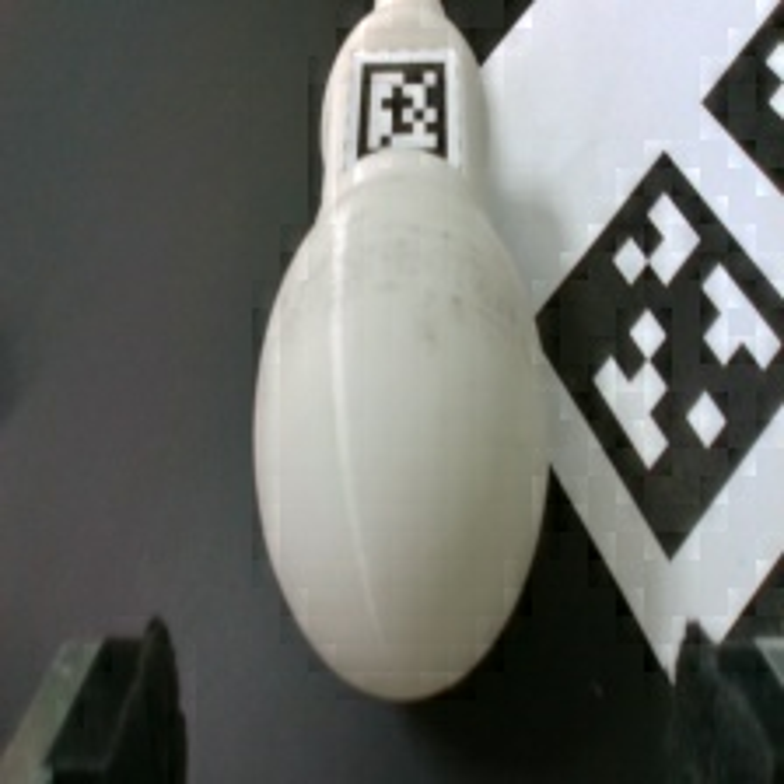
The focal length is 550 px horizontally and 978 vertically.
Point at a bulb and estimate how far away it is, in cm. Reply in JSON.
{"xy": [400, 460], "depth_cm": 8.8}
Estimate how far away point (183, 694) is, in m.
0.142
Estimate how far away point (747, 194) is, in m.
0.144
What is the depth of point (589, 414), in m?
0.138
